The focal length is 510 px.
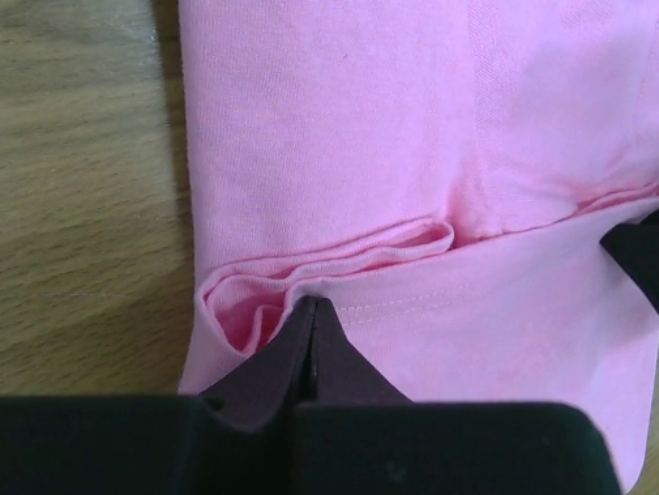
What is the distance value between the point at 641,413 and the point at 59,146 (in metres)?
0.310

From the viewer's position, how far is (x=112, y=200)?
119 mm

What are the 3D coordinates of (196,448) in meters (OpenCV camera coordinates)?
(-0.010, 0.015, 0.038)

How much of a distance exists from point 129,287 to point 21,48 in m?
0.057

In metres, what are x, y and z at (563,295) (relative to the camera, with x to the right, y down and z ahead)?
(0.099, 0.020, 0.214)

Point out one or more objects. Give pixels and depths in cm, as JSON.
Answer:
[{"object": "bunched hem", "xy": [366, 254], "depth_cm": 15.0}]

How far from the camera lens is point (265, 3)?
0.395 feet

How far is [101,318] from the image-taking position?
0.125 m

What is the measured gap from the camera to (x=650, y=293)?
0.667ft

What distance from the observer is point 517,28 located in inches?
6.42

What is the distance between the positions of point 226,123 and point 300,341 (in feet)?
0.184

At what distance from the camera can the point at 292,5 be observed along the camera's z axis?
12.4cm

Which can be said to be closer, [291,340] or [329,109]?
[291,340]

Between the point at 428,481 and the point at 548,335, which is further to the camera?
the point at 548,335

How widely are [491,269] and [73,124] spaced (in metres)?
0.135

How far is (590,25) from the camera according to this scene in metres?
0.179

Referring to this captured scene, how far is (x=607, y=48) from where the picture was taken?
0.186 metres

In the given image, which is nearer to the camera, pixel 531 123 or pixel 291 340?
pixel 291 340
